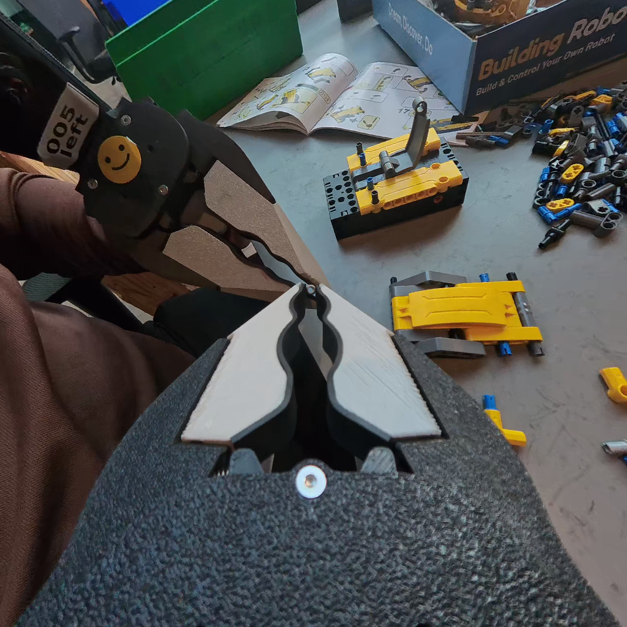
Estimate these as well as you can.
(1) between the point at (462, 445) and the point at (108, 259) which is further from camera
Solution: point at (108, 259)
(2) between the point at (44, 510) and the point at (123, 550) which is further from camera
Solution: point at (44, 510)
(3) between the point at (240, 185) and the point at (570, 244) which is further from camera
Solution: point at (570, 244)
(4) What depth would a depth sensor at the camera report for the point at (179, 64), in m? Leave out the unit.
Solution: 0.371
